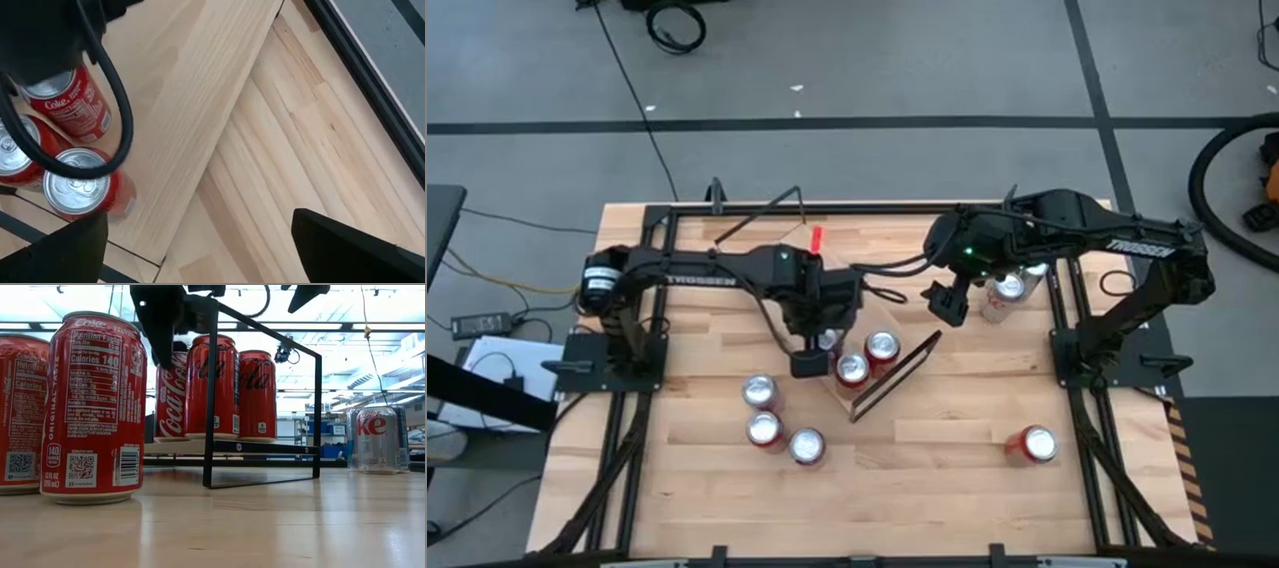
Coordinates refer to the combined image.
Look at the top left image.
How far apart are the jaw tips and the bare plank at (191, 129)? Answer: 282 millimetres
